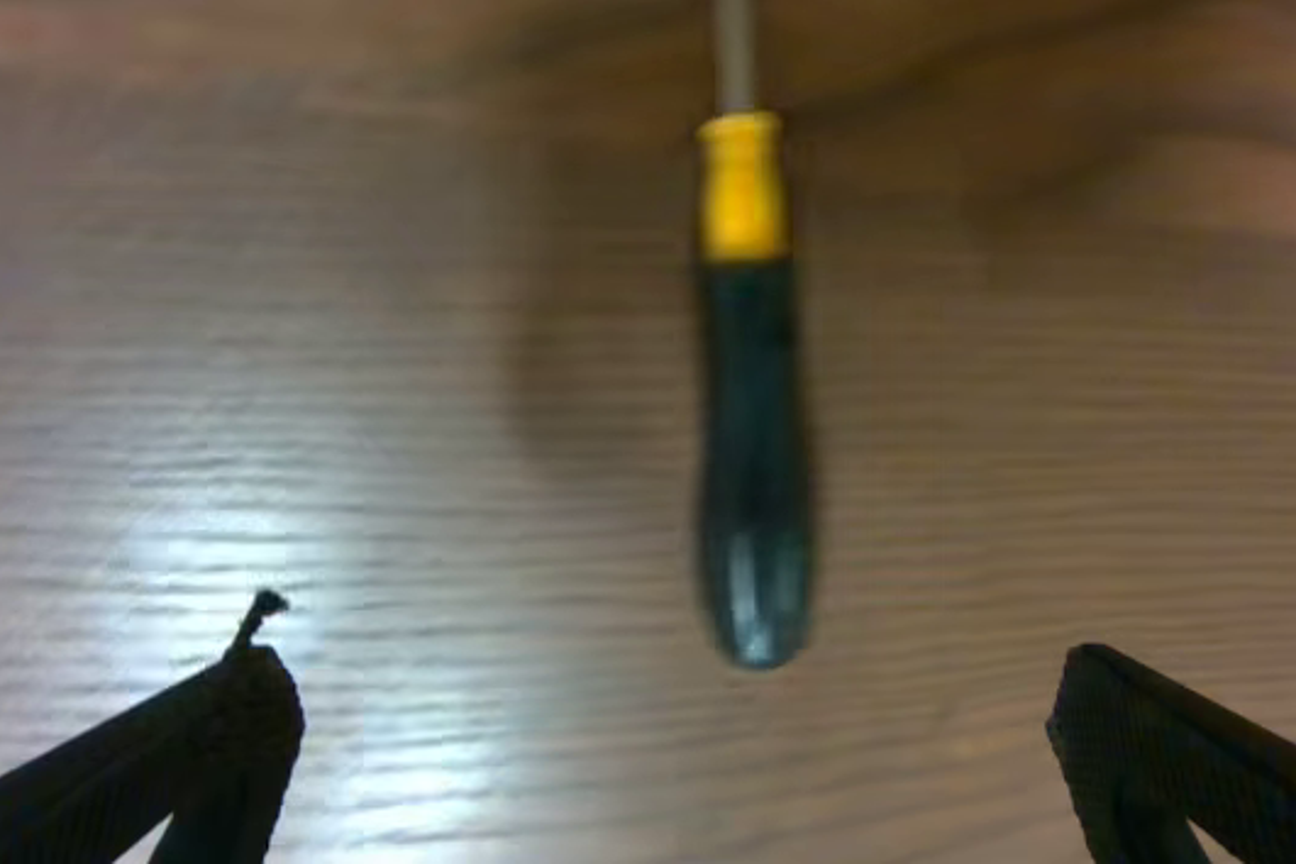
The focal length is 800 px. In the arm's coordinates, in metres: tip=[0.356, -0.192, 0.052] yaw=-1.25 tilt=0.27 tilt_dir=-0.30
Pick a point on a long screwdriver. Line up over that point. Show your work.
Long screwdriver: at (755, 513)
Going straight down, the gripper lands at: (618, 532)
Error right in the image ≈ 0.024 m
Error up in the image ≈ 0.008 m
Image right, in the arm's axes = (cos(yaw), sin(yaw)) = (cos(-1.25), sin(-1.25)) = (0.315, -0.949)
Image up, in the arm's axes = (-sin(yaw), cos(yaw)) = (0.949, 0.315)
Move = error right × image right + error up × image up = 0.024 × (0.315, -0.949) + 0.008 × (0.949, 0.315) = (0.015, -0.020) m
Goal = tip + move = (0.356, -0.192) + (0.015, -0.020) = (0.371, -0.212) m
Distance to move = √(0.015² + (-0.020)²) = 0.025 m
Lined up already (within 0.02 m)? 0.025 ≥ 0.02, so no
